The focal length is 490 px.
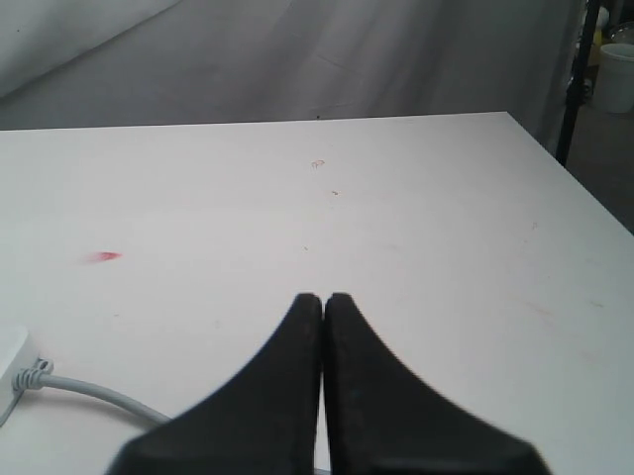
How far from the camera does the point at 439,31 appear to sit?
0.914 metres

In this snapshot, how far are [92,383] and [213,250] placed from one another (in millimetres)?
149

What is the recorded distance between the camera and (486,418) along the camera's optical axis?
29.5cm

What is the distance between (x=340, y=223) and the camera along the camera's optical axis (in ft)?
1.535

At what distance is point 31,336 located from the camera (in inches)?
12.51

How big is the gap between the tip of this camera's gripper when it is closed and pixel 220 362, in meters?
0.230

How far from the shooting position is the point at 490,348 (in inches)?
13.36

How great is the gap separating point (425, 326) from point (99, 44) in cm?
78.7

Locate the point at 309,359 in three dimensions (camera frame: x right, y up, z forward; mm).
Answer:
(-1, -25, 85)

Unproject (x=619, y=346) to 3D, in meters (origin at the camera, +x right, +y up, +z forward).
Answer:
(0.209, -0.089, 0.340)

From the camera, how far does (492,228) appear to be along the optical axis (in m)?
0.459

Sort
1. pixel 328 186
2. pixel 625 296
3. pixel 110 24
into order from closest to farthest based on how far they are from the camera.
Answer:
pixel 625 296, pixel 328 186, pixel 110 24

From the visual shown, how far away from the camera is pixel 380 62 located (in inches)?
36.86

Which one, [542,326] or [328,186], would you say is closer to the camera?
[542,326]

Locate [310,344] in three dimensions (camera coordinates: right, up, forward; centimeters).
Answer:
(-0.1, -2.3, 9.0)

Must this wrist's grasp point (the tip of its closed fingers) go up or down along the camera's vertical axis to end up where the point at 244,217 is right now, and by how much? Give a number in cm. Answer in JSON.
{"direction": "up", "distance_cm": 3.4}

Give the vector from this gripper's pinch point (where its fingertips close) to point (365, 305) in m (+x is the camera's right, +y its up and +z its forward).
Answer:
(0.036, -0.034, 0.255)

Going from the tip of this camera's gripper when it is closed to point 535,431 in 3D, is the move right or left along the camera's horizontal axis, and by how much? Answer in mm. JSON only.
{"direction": "right", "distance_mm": 126}

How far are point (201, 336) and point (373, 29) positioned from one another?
0.727 metres

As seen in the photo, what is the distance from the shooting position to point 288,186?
528 millimetres

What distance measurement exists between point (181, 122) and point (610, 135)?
2172 mm

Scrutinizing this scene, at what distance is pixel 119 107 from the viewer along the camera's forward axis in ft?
3.068

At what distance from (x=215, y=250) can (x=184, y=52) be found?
1.928 feet

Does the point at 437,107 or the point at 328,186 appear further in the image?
the point at 437,107

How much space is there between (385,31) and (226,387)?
0.920 meters

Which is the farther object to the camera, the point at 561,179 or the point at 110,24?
the point at 110,24

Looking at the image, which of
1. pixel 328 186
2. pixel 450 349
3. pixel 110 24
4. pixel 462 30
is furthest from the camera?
pixel 462 30
